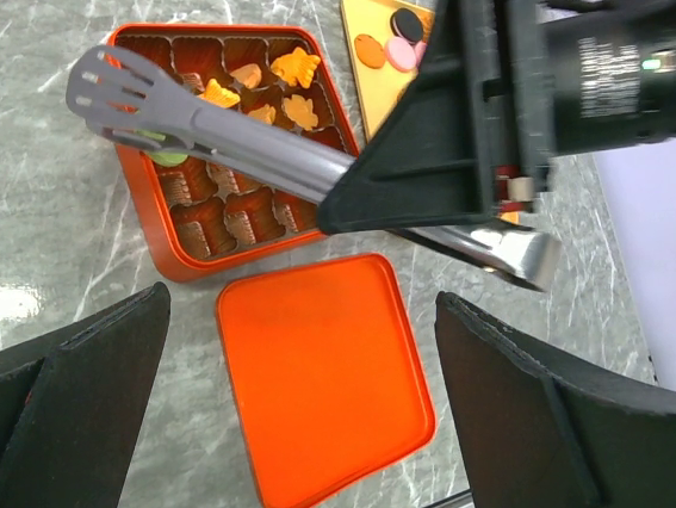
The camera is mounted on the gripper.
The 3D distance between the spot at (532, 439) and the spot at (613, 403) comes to 2.3 centimetres.
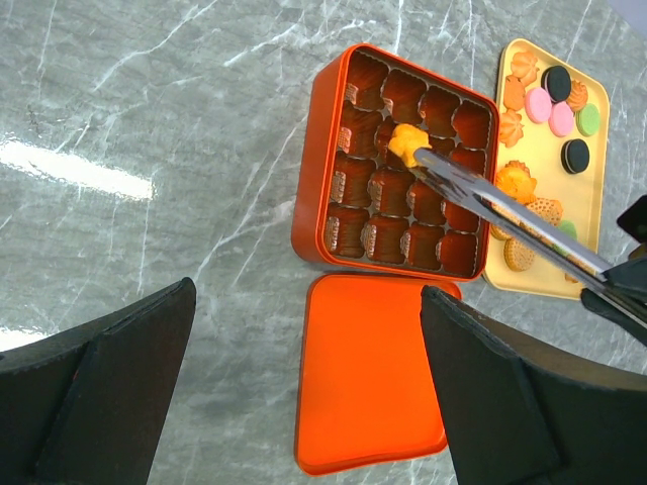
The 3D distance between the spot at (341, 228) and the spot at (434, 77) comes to 16.1 centimetres.
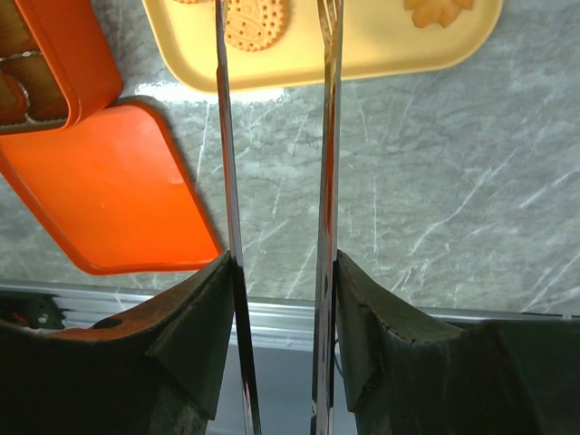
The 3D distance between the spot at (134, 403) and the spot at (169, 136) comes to 27.3 centimetres.
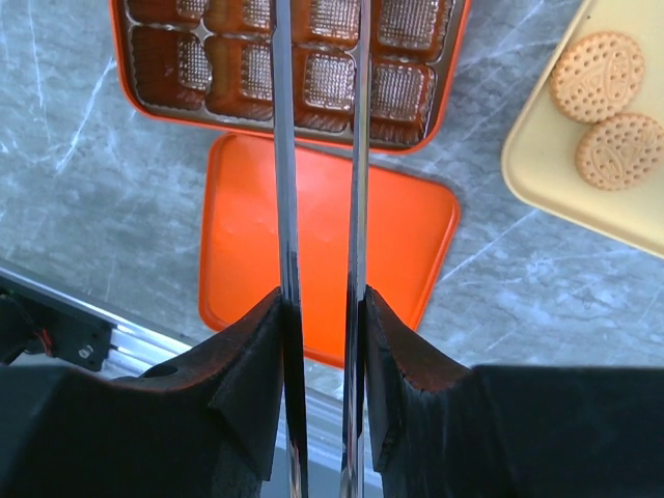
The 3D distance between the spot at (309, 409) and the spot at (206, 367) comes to 36.1 centimetres.
